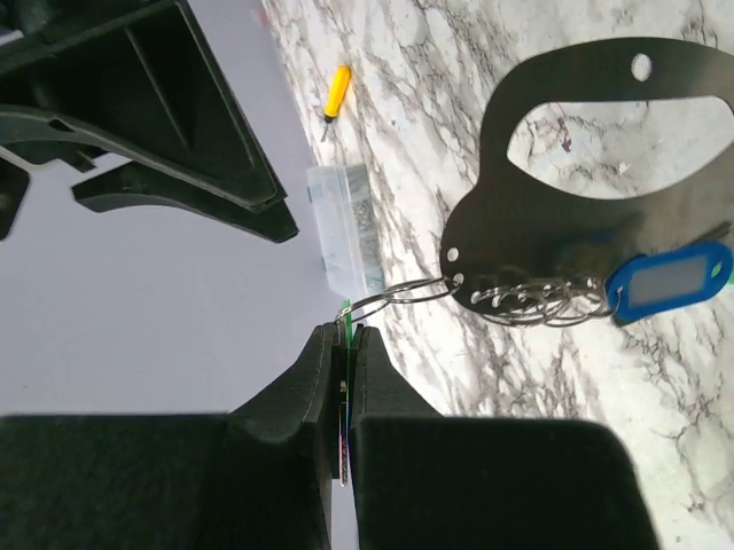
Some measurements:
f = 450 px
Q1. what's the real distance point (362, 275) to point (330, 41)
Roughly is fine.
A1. Roughly 13 in.

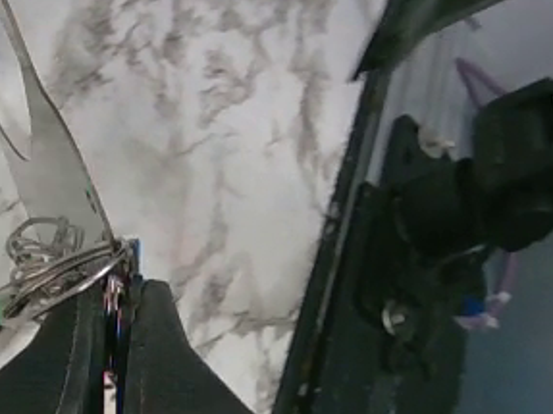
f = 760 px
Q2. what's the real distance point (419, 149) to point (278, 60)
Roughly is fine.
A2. Roughly 6 in.

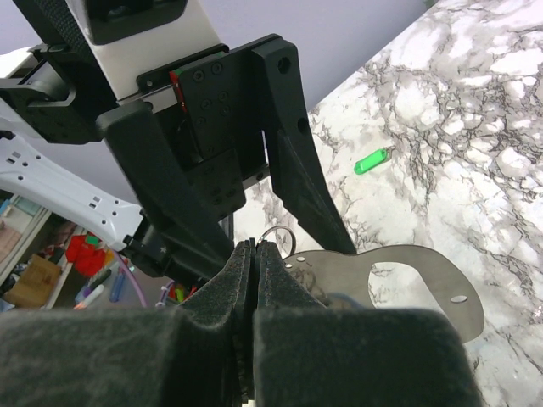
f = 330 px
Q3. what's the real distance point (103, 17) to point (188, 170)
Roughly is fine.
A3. Roughly 3 in.

